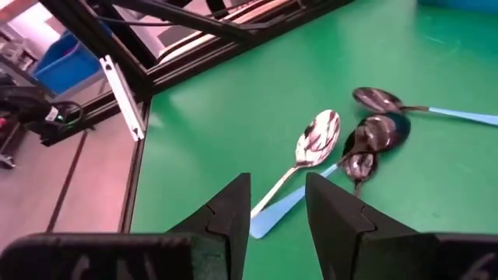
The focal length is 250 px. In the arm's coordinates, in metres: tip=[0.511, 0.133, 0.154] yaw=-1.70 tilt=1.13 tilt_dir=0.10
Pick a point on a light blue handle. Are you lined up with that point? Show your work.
Light blue handle: pixel (282, 210)
Spot straight below the gripper: (340, 269)
Gap right in the picture ≈ -0.041 m
Gap up in the picture ≈ 0.055 m
Picture right, in the arm's axes = (cos(yaw), sin(yaw)) = (cos(-1.70), sin(-1.70)) = (-0.129, -0.992)
Picture up, in the arm's axes = (-sin(yaw), cos(yaw)) = (0.992, -0.129)
Move = gap right × picture right + gap up × picture up = -0.041 × (-0.129, -0.992) + 0.055 × (0.992, -0.129) = (0.060, 0.034) m
New position = tip + move = (0.511, 0.133) + (0.060, 0.034) = (0.571, 0.167) m
Distance to move = √(0.060² + 0.034²) = 0.069 m
Lined up (within 0.02 m)? 0.069 ≥ 0.02, so no
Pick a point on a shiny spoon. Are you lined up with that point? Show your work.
Shiny spoon: pixel (316, 140)
Spot straight below the gripper: (340, 269)
Gap right in the picture ≈ 0.006 m (measured parallel to the ground, though from here the point appears left of the landing spot)
Gap up in the picture ≈ 0.116 m
Picture right, in the arm's axes = (cos(yaw), sin(yaw)) = (cos(-1.70), sin(-1.70)) = (-0.129, -0.992)
Picture up, in the arm's axes = (-sin(yaw), cos(yaw)) = (0.992, -0.129)
Move = gap right × picture right + gap up × picture up = 0.006 × (-0.129, -0.992) + 0.116 × (0.992, -0.129) = (0.114, -0.021) m
New position = tip + move = (0.511, 0.133) + (0.114, -0.021) = (0.625, 0.112) m
Distance to move = √(0.114² + (-0.021)²) = 0.116 m
Lined up (within 0.02 m)? 0.116 ≥ 0.02, so no
